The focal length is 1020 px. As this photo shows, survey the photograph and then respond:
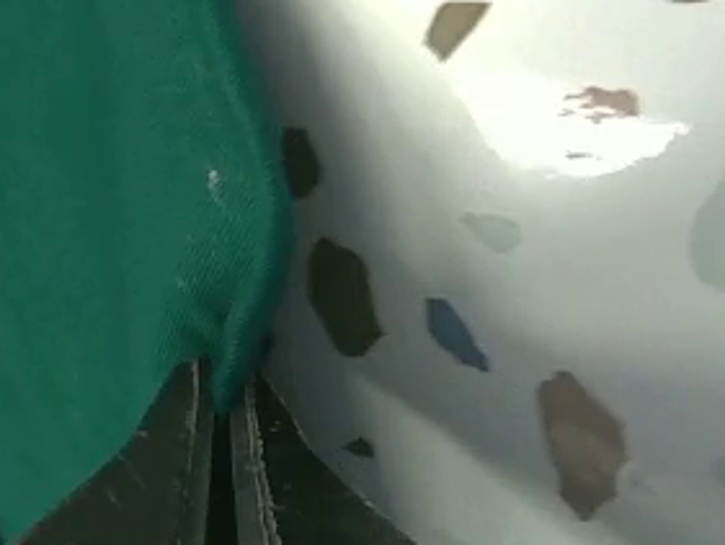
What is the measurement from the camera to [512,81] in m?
0.118

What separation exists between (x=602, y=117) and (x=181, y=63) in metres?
0.061

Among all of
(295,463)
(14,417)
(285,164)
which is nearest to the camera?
(295,463)

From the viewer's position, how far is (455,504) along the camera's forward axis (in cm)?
15.2

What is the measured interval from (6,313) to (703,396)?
0.150 metres

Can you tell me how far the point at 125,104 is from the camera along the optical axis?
0.516ft

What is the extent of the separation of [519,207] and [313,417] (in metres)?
0.059

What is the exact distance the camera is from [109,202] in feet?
0.558

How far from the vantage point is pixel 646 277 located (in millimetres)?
117

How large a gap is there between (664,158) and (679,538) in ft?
0.155

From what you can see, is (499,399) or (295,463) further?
(499,399)

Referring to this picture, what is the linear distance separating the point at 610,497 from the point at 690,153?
0.047 metres

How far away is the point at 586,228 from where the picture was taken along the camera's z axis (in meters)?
0.119

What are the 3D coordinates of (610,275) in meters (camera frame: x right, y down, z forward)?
(0.028, 0.000, 0.120)

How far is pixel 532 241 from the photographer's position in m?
0.125

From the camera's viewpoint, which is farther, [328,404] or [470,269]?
[328,404]

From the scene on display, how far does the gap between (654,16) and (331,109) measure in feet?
0.155

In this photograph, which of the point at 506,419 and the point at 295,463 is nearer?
the point at 295,463

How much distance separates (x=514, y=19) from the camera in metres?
0.115

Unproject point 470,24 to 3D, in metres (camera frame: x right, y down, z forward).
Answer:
(0.012, -0.029, 0.119)

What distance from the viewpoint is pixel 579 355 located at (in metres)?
0.127

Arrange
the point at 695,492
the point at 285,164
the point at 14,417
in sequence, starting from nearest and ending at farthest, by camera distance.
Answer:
the point at 695,492 → the point at 285,164 → the point at 14,417

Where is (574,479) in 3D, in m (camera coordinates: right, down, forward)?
(0.027, 0.027, 0.135)
